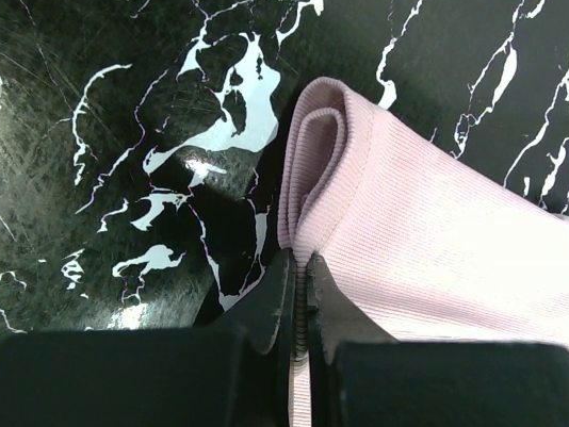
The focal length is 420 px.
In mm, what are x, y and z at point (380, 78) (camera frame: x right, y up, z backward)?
(39, 54, -164)

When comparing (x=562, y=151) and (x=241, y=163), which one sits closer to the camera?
(x=241, y=163)

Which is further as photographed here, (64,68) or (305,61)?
(305,61)

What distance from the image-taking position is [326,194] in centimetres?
13.9

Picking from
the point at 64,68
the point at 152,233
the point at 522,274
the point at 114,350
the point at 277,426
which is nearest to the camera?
the point at 114,350

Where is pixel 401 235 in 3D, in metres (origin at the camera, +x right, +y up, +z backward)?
(0.049, -0.009, -0.172)

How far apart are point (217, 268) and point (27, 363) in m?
0.126

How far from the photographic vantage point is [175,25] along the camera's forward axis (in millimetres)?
130

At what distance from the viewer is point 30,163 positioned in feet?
0.410

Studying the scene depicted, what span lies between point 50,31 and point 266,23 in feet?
0.213

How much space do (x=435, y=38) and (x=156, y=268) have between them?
0.144 meters

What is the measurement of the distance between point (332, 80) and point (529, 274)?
0.164 m

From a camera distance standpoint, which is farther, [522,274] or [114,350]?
[522,274]

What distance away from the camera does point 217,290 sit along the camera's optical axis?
0.161 metres

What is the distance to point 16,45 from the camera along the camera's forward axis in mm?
116

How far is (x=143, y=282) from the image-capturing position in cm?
14.8

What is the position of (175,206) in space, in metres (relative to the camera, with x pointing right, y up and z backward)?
(-0.038, 0.003, -0.146)

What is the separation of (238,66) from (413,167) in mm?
78

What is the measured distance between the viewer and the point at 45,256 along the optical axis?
133mm

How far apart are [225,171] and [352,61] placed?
64 millimetres

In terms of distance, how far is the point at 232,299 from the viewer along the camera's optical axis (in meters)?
0.164

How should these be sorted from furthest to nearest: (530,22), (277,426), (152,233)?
(530,22), (152,233), (277,426)

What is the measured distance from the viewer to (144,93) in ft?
0.433
